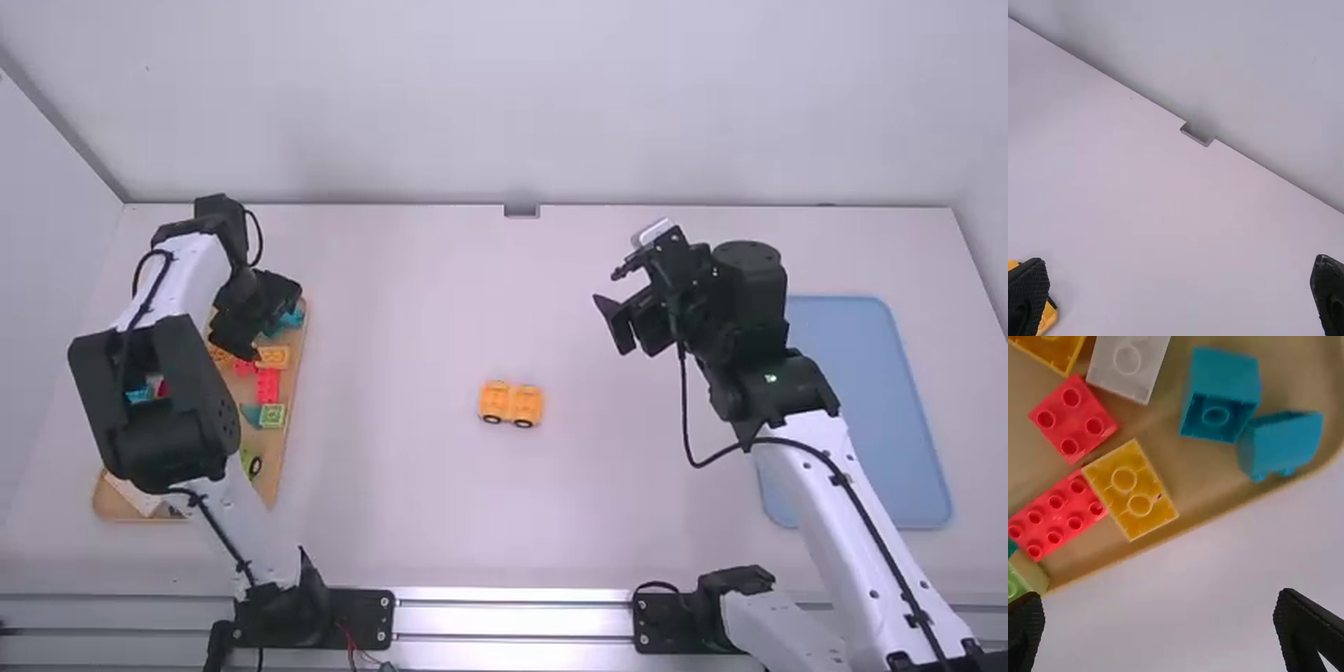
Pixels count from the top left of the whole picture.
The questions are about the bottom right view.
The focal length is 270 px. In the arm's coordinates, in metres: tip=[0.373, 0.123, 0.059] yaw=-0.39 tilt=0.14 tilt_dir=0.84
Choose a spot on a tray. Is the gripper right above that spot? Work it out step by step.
Tray: at (1209, 472)
Where the gripper would land: (1154, 532)
Gap right in the image ≈ 0.034 m
Gap up in the image ≈ 0.029 m
Image right, in the arm's axes = (cos(yaw), sin(yaw)) = (cos(-0.39), sin(-0.39)) = (0.925, -0.380)
Image up, in the arm's axes = (-sin(yaw), cos(yaw)) = (0.380, 0.925)
Move = gap right × image right + gap up × image up = 0.034 × (0.925, -0.380) + 0.029 × (0.380, 0.925) = (0.042, 0.014) m
Target = tip + move = (0.373, 0.123) + (0.042, 0.014) = (0.415, 0.137) m
Length of the move = √(0.042² + 0.014²) = 0.044 m
Lined up (within 0.02 m)? 0.044 ≥ 0.02, so no
